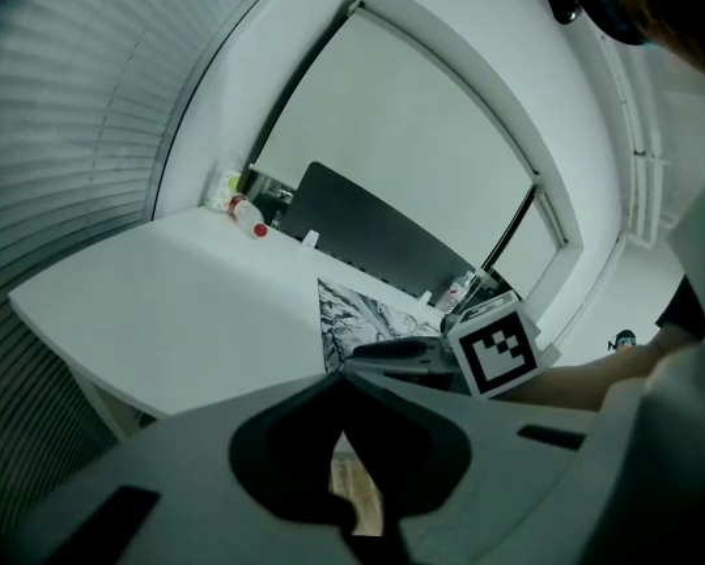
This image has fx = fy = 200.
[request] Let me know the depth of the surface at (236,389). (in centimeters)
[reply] 16.1
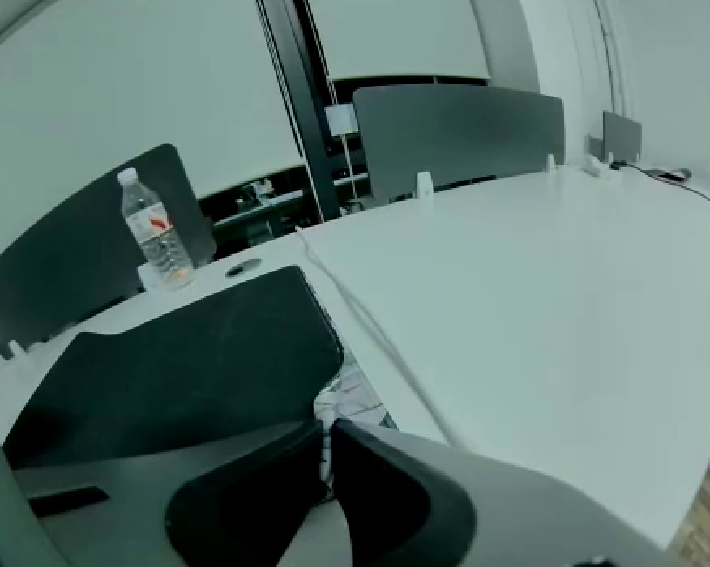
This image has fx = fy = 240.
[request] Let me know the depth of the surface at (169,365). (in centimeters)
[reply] 19.2
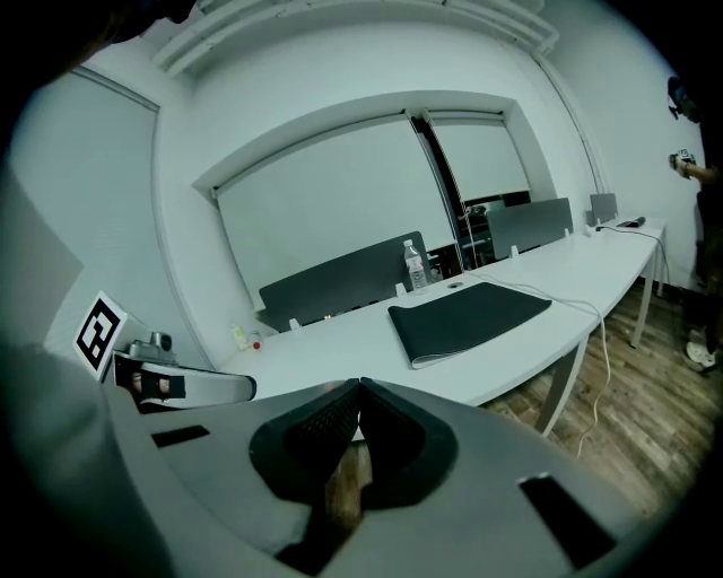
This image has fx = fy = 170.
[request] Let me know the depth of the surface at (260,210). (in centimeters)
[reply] 84.3
